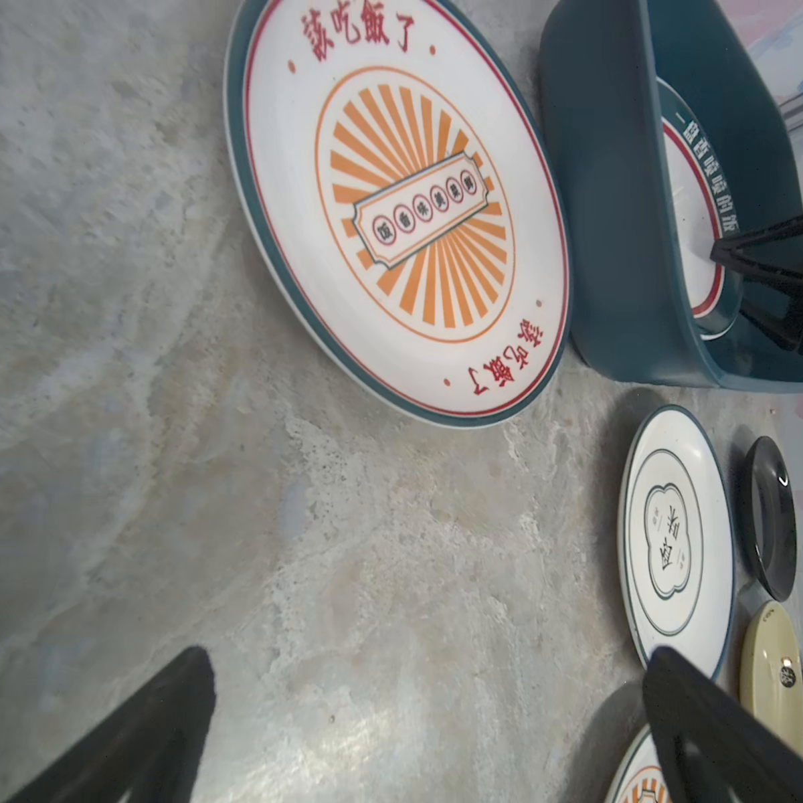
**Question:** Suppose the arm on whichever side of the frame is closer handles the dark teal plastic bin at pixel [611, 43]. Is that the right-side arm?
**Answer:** Yes

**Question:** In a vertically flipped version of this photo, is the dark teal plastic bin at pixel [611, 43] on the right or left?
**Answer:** Right

